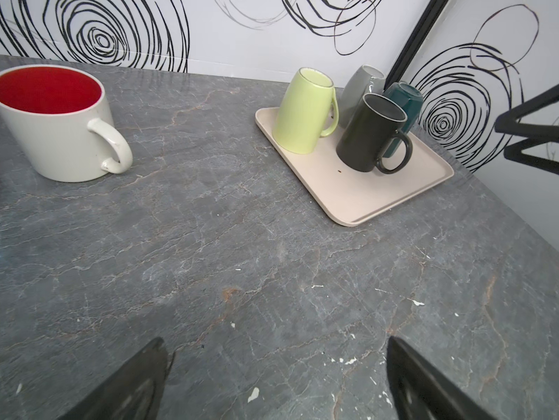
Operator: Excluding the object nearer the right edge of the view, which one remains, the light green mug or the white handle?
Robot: the white handle
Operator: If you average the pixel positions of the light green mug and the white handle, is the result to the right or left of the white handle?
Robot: right
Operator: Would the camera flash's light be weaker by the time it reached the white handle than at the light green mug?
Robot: no
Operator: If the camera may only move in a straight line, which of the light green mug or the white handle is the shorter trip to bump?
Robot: the white handle
